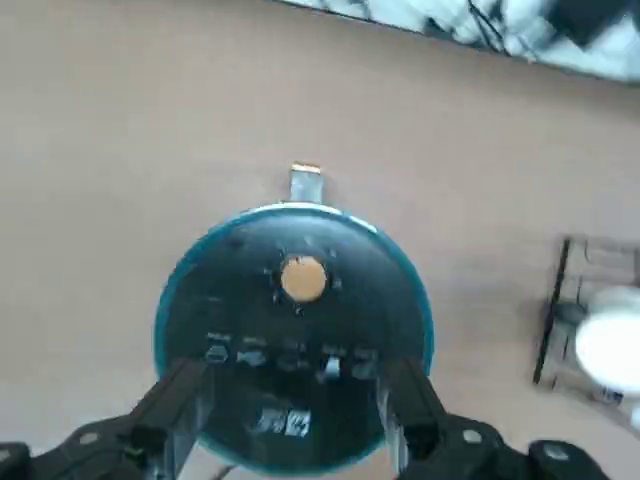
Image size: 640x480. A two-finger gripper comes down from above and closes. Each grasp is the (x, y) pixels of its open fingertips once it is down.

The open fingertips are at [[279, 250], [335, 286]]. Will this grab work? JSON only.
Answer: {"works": true}

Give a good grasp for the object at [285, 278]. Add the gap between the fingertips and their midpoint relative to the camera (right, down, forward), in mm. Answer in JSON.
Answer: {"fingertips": [[268, 276], [338, 276]], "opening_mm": 51, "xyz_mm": [-14, 24, 280]}

